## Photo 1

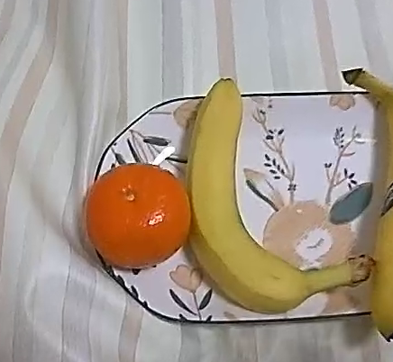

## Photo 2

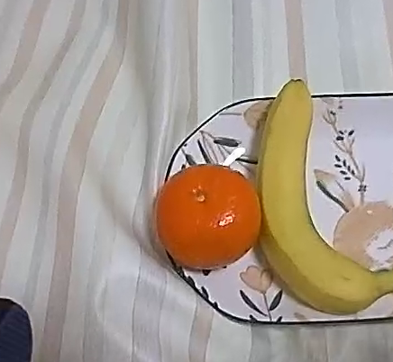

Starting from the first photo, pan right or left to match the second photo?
left
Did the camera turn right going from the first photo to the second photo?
no
